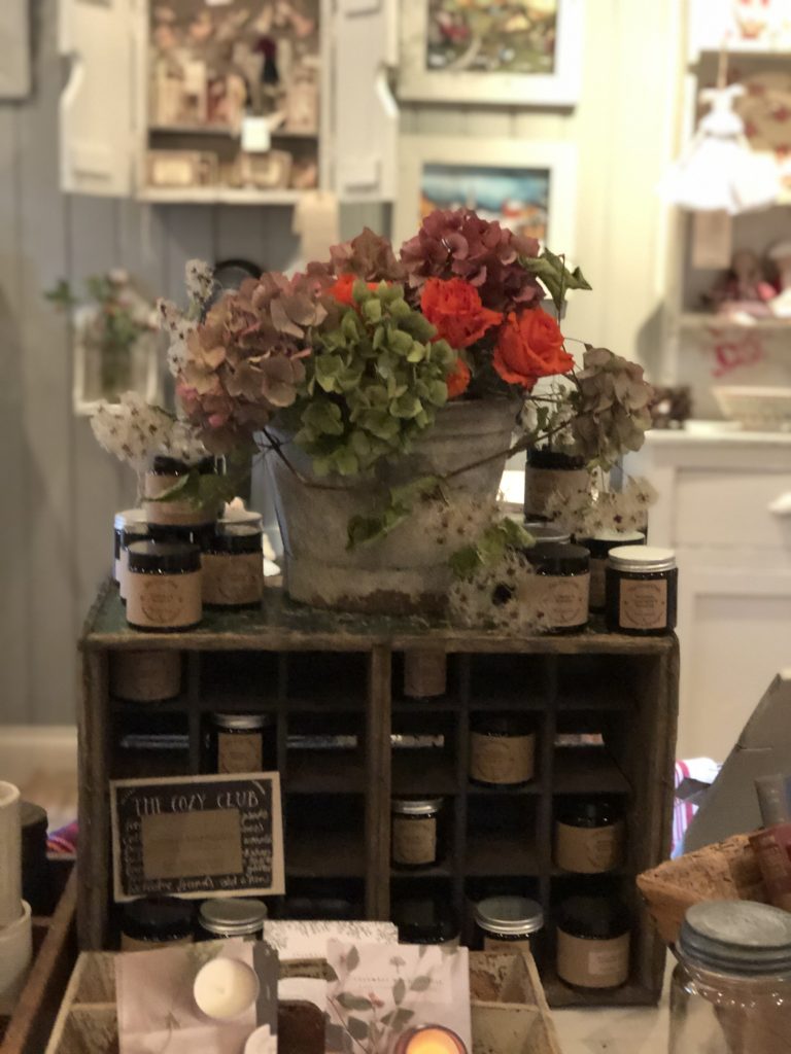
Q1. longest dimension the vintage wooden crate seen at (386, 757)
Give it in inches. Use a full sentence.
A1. End to end, the vintage wooden crate seen at (386, 757) spans about 19.7 inches.

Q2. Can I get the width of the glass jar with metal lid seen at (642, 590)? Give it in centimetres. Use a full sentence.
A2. To grasp the glass jar with metal lid seen at (642, 590), the gripper must open about 5.7 centimetres.

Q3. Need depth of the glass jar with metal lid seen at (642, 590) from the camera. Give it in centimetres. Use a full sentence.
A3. In camera coordinates, the glass jar with metal lid seen at (642, 590) has a depth of 159.0 centimetres.

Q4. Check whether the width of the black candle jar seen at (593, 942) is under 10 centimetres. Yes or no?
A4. yes

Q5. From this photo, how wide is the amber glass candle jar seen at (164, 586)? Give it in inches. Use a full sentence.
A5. To fit around the amber glass candle jar seen at (164, 586), the fingers should spread 2.3 inches.

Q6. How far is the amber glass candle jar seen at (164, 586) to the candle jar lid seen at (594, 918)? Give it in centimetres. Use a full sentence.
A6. A string stretched from the amber glass candle jar seen at (164, 586) to the candle jar lid seen at (594, 918) would measure 45.6 centimetres.

